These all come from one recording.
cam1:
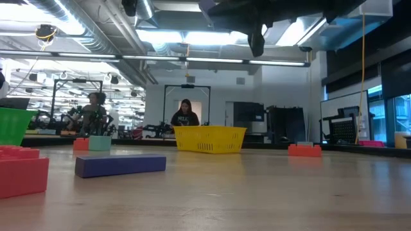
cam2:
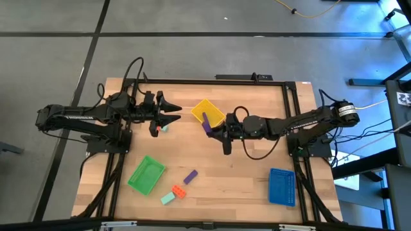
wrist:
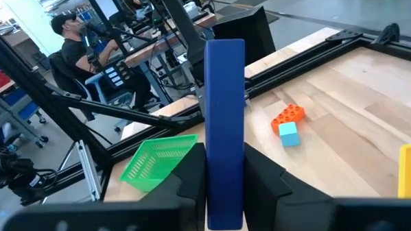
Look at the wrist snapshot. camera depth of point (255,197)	3 in.
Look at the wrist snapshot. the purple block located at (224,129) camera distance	3 in.
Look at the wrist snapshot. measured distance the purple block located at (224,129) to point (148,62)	68 in.
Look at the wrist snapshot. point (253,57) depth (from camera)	94 in.
